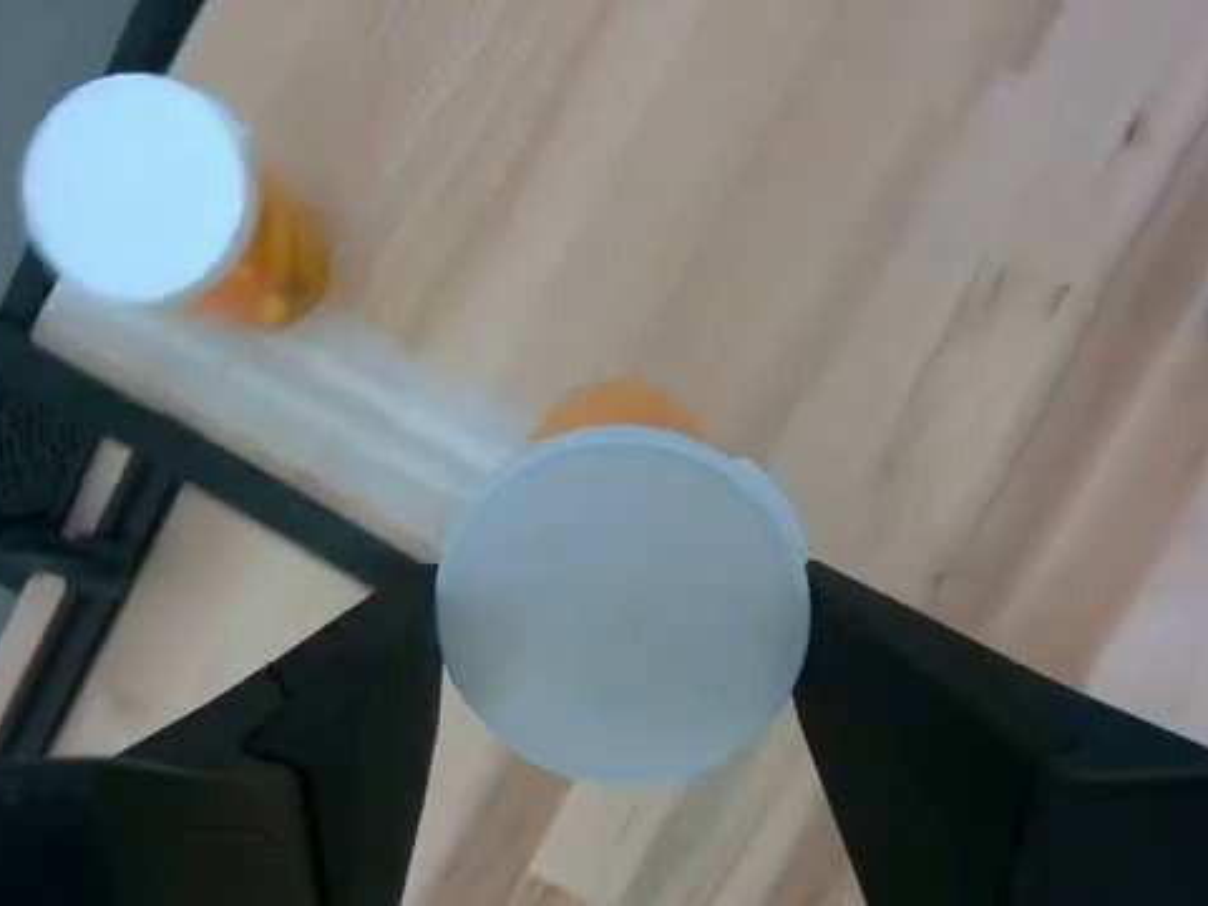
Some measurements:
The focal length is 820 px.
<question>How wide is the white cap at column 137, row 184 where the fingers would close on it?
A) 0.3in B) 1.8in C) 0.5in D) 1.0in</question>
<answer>B</answer>
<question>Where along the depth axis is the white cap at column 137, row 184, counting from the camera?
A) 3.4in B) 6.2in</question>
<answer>B</answer>
